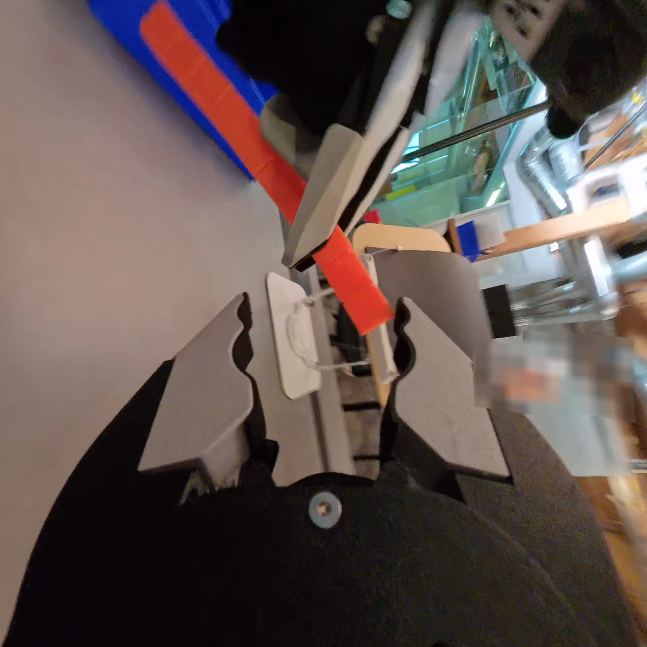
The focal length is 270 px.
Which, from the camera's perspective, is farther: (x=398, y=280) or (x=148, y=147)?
(x=398, y=280)

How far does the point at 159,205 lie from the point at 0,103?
118 mm

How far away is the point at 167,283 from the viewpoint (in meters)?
0.279

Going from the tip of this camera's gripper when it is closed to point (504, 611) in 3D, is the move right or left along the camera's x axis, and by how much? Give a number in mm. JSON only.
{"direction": "right", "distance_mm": 25}

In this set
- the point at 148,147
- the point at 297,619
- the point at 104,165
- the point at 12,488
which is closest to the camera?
the point at 297,619

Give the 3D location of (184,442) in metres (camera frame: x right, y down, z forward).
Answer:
(-0.033, 0.028, 0.065)

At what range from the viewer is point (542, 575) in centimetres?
4.3

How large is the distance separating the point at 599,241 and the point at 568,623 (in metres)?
3.472

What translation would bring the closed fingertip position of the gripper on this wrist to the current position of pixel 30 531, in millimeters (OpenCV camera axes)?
(-169, 134, 3)

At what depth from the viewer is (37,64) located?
0.677ft

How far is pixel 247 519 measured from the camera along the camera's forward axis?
1.89 inches

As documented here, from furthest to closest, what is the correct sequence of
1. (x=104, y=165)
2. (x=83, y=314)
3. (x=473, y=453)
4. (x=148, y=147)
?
(x=148, y=147) > (x=104, y=165) > (x=83, y=314) > (x=473, y=453)

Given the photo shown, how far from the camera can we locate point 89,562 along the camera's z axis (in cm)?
4.6

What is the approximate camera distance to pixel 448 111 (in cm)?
479.9

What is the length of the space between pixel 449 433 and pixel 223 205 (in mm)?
428

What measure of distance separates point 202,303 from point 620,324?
4.641 metres

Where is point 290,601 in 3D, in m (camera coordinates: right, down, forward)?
(-0.005, 0.041, 0.040)

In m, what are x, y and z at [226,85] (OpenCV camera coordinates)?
(-0.050, -0.122, 0.139)

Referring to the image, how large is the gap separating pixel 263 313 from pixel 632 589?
677.7cm

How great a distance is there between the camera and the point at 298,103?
0.402 feet

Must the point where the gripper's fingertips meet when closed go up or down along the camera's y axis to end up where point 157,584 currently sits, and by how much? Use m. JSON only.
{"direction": "down", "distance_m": 0.054}

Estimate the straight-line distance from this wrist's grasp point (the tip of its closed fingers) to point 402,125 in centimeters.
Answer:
10.6

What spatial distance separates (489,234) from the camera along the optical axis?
61.69 inches

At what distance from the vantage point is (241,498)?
0.051 meters

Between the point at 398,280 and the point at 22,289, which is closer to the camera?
the point at 22,289

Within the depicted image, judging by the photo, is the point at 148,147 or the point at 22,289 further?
the point at 148,147

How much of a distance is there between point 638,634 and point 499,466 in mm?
8508
